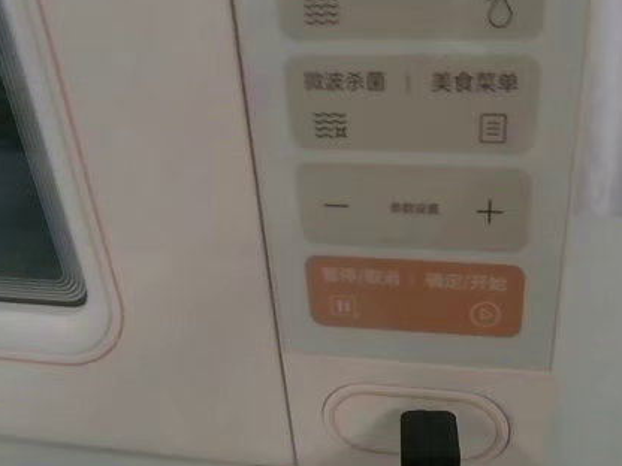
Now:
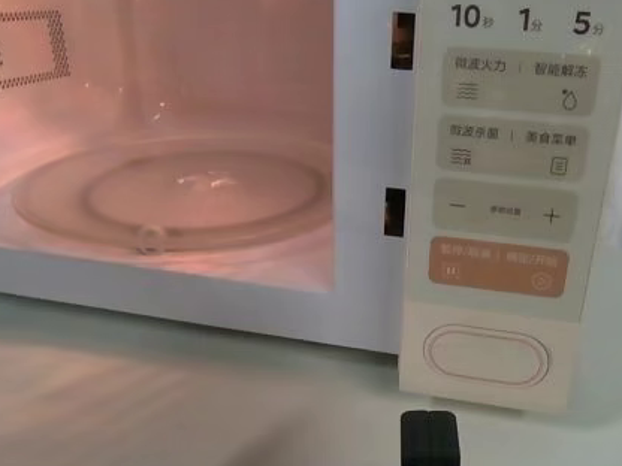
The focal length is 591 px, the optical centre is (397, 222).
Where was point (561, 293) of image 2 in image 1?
[518, 330]
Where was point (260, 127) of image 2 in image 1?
hidden
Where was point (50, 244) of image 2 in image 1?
out of view
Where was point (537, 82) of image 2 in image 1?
out of view
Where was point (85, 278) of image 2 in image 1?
out of view
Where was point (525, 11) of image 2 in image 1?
out of view
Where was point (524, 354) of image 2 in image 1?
[471, 418]
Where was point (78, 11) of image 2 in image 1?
out of view
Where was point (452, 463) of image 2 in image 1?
on the gripper
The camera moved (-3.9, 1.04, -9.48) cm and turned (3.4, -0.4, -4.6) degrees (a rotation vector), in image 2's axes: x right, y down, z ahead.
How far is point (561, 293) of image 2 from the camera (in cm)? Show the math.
Match in image 1: (518, 330)
Lens distortion: small
Corrected for the turn = (518, 330) rotated by (-3.4, 0.4, 4.6) degrees = (513, 377)
Parallax in y = 377 - 293 = 84 px
Pixels from centre = 377 - 222 = 155 px
Depth = (focal length * move down - pixels from centre * move ahead) / parallax = (591 * 1.04 - 155 * (-9.48)) / 84 = (614.64 - (-1469.4)) / 84 = 2084.04 / 84 = 24.8 cm
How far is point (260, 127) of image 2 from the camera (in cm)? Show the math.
Match in image 1: hidden, so can't triangulate
Estimated depth: about 54.0 cm
